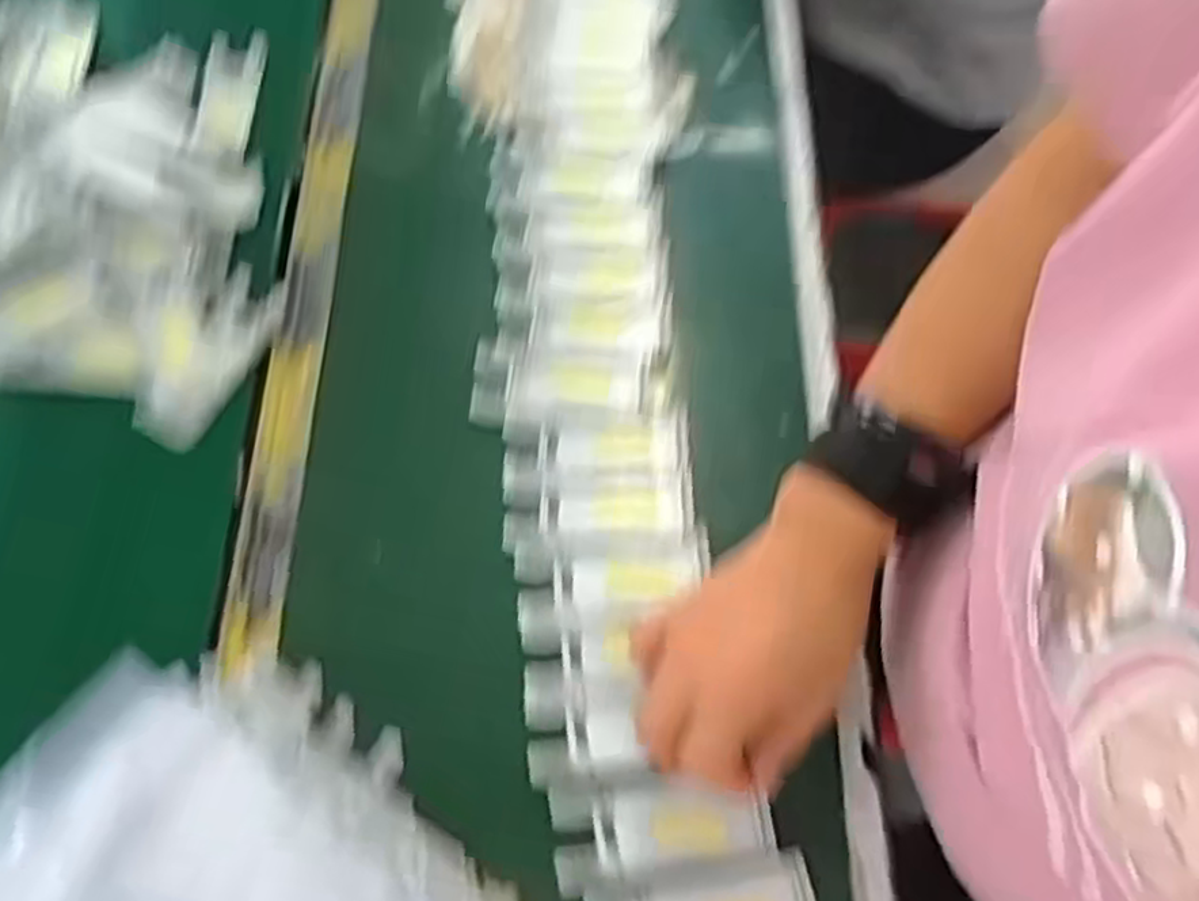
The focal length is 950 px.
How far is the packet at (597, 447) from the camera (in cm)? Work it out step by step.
Opposite edges: (507, 453), (686, 441)
True span ≈ 10.4 cm
Apparent span = sqrt((686 - 507)^2 + (453 - 441)^2) = 179 px
Depth = focal length * true span / apparent span = 950 * 10.4 / 179 = 55.2 cm
